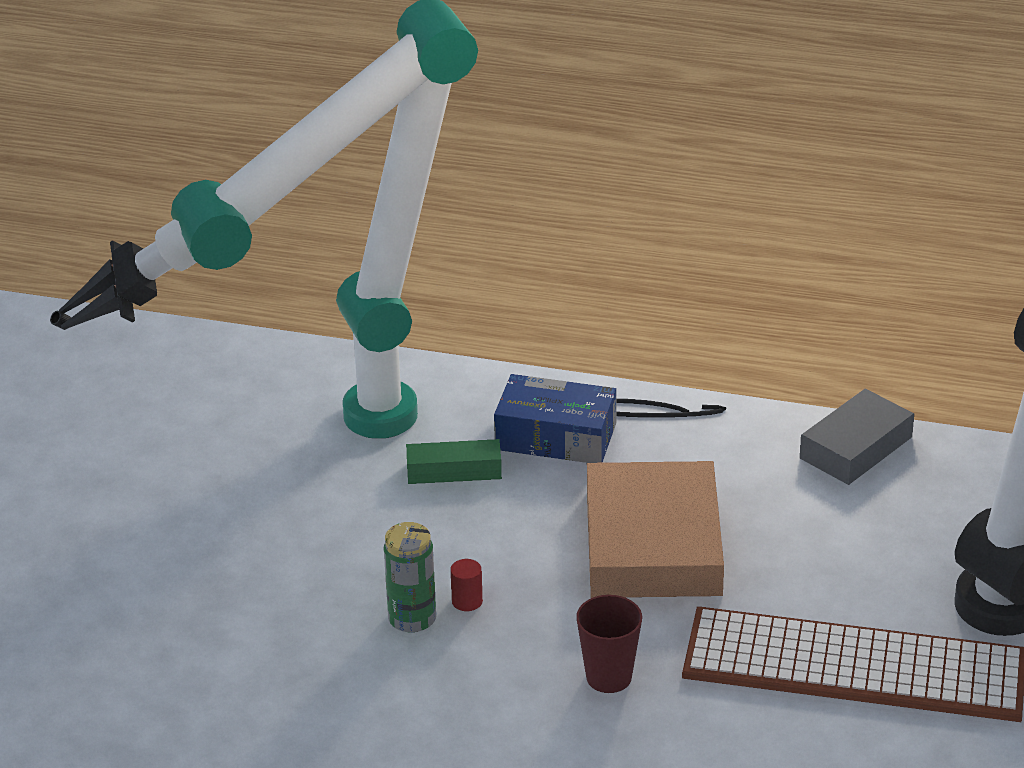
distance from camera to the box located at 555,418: 3.62 m.
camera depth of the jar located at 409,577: 3.30 m.
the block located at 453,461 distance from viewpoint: 3.59 m.
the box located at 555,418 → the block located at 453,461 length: 0.16 m.
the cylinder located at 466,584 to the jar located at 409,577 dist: 0.10 m.
